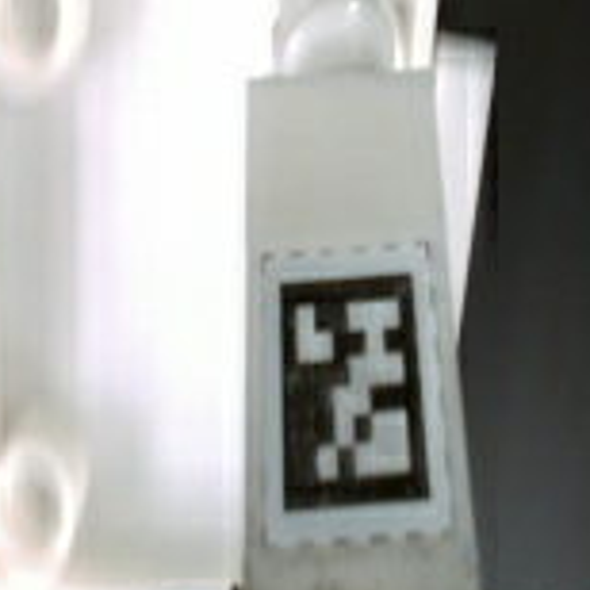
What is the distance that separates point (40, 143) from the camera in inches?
9.69

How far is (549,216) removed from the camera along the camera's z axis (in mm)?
259

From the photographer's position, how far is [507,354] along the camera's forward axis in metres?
0.267

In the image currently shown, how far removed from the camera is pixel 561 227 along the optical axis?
0.260 m

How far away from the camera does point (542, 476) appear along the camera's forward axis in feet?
0.912

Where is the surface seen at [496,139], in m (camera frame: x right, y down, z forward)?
(0.085, -0.037, 0.253)

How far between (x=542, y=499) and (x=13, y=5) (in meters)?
0.256

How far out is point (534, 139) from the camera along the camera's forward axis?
0.254m

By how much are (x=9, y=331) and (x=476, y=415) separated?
7.94 inches

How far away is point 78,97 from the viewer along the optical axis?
0.804 ft

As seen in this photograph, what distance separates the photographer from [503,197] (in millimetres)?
256

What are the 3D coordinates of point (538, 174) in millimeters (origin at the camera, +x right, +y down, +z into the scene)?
(104, -29, 256)

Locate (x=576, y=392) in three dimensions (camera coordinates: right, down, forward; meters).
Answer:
(0.129, 0.025, 0.272)

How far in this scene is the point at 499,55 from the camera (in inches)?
9.76

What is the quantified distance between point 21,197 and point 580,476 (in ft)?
0.838

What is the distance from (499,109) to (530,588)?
0.131m
